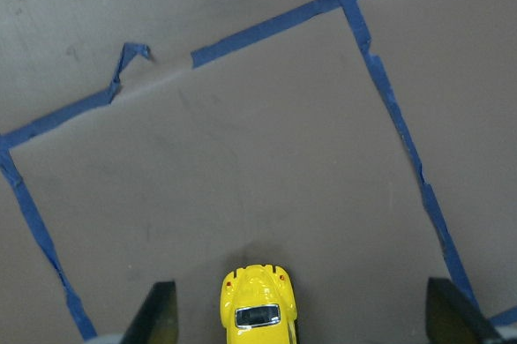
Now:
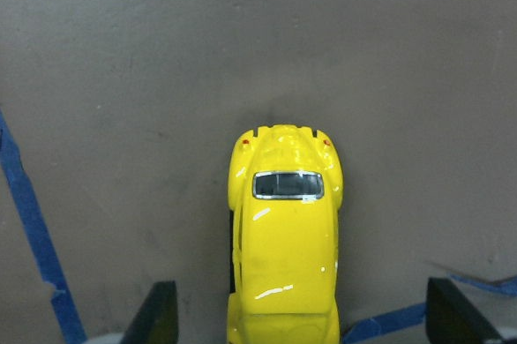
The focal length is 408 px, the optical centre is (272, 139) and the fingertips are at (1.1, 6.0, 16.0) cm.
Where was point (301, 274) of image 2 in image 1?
out of view
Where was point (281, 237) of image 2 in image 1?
out of view
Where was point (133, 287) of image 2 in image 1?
out of view
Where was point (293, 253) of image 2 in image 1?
out of view
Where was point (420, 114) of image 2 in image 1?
[345, 243]
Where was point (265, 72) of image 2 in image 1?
[237, 229]
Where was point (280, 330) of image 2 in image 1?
out of view
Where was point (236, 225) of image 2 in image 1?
[228, 342]
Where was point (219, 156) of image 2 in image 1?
[213, 288]
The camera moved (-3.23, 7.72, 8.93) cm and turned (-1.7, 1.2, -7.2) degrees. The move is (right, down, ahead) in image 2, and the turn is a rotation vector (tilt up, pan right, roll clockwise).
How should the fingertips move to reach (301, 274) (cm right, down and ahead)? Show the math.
Same point in image 1: out of view, so can't triangulate
Depth ≈ 14.7 cm
Right of the camera = (x - centre x) * depth / focal length = (301 - 272) * 14.7 / 408 = 1.0 cm
Down from the camera = (y - centre y) * depth / focal length = (274 - 139) * 14.7 / 408 = 4.9 cm
Offset = (right, down, depth) - fingertips = (1.0, 4.9, 14.7) - (1.1, 6.0, 16.0) = (-0.1, -1.1, -1.3) cm
Would closing now pinch that exact spot? maybe
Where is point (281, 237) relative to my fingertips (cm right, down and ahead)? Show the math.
Same point in image 1: out of view, so can't triangulate
Depth ≈ 14.9 cm
Right of the camera = (x - centre x) * depth / focal length = (281 - 272) * 14.9 / 408 = 0.3 cm
Down from the camera = (y - centre y) * depth / focal length = (237 - 139) * 14.9 / 408 = 3.6 cm
Offset = (right, down, depth) - fingertips = (0.3, 3.6, 14.9) - (1.1, 6.0, 16.0) = (-0.8, -2.4, -1.1) cm
Would closing now pinch that exact spot? no
